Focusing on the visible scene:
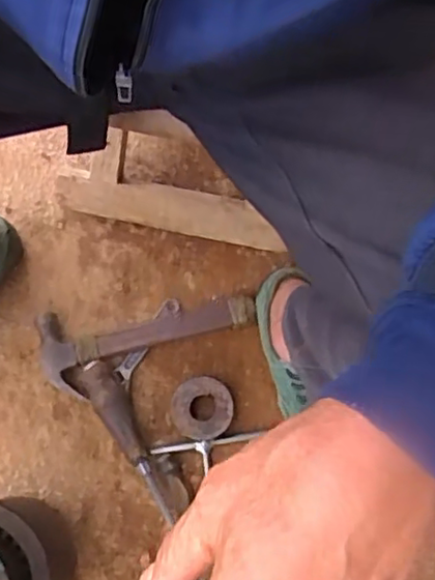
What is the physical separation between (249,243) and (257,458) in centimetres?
57.7

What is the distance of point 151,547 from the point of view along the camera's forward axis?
0.73 meters

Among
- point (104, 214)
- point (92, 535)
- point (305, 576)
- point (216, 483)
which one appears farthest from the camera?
point (104, 214)

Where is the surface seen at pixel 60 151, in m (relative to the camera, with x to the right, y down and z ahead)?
(-0.193, -0.171, 0.833)

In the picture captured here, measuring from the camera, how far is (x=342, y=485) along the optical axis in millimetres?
220

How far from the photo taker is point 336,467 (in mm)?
223

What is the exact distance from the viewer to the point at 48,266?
31.73 inches

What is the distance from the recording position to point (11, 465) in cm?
74.2

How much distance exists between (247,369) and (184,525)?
0.53 m

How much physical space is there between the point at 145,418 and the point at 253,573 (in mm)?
554

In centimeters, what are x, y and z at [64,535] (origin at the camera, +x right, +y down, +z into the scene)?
(-16.2, 26.0, 73.1)

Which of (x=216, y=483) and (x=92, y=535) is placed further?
(x=92, y=535)

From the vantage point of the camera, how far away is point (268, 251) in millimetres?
813

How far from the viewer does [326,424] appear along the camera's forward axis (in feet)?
0.76

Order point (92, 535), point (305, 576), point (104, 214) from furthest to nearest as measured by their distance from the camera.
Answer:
point (104, 214), point (92, 535), point (305, 576)

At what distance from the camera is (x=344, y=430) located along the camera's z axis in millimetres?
227

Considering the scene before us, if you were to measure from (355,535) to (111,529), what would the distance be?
56.7 centimetres

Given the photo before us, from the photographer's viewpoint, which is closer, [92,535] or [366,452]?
[366,452]

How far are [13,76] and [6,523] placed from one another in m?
0.35

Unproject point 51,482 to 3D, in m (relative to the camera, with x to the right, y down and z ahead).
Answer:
(-0.178, 0.206, 0.739)

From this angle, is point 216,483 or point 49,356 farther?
point 49,356

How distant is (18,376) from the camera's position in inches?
30.18

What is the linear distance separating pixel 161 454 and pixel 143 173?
0.34 metres
